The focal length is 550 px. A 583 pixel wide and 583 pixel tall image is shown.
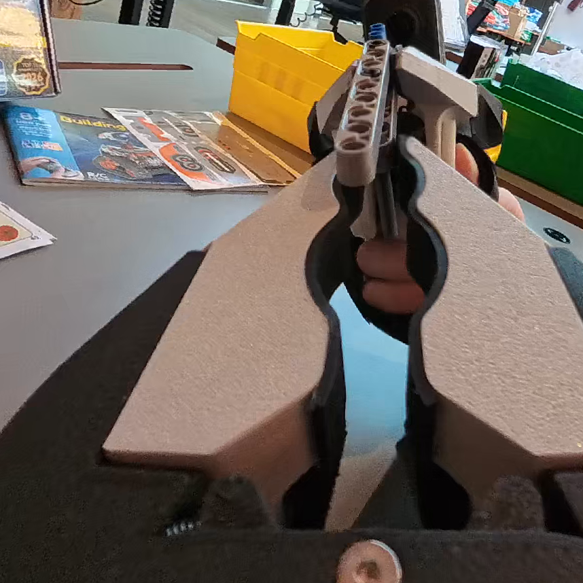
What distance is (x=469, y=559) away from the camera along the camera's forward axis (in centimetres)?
5.4

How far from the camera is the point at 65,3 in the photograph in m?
2.980

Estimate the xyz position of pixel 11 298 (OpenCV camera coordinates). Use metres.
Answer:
(-0.134, -0.002, 0.308)

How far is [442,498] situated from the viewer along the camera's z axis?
242 millimetres

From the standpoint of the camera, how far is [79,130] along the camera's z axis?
0.475 meters

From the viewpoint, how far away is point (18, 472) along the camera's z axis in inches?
2.90

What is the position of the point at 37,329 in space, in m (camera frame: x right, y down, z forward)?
(-0.116, 0.013, 0.295)

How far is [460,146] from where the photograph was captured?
0.202 metres

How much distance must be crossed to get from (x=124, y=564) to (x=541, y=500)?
0.043 m

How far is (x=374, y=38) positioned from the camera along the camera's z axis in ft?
0.490

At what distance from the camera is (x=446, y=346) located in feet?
0.253

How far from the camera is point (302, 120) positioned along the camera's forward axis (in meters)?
0.581

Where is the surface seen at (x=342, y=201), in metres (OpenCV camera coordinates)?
(0.011, -0.019, 0.107)
